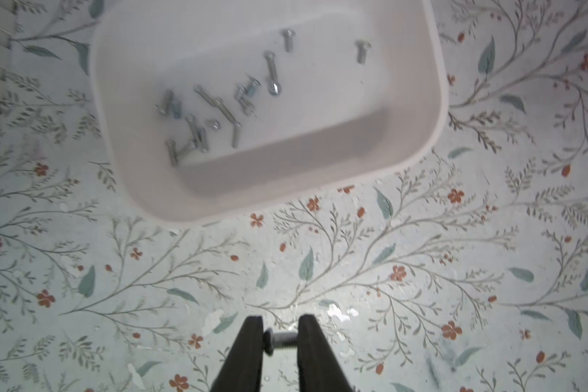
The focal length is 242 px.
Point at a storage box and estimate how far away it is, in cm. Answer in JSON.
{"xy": [292, 159], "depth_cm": 23.1}
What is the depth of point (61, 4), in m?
0.240
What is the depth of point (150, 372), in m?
0.248
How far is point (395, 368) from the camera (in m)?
0.237
